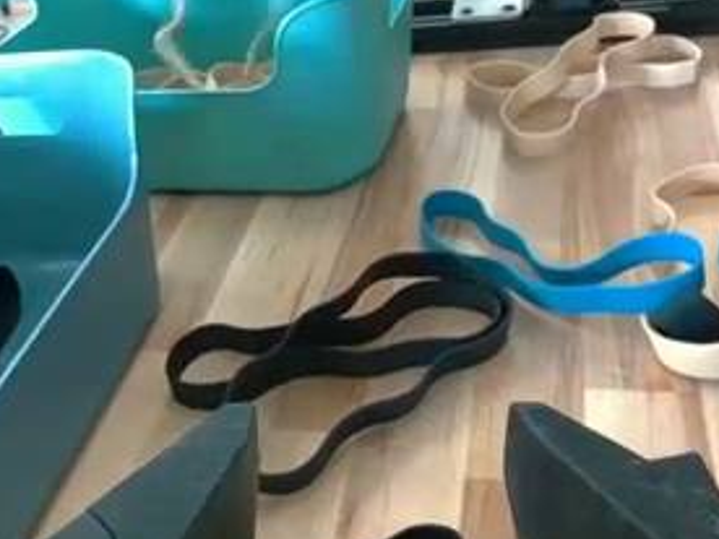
Estimate how far from the lens the spot at pixel (345, 420) is. A rough figure will do. Answer: 33 cm
Estimate how far from the lens the spot at pixel (71, 105) is. A rough figure will do. Answer: 41 cm
Estimate how far from the lens the spot at pixel (141, 516) is. A rough figure will do. Answer: 7 cm
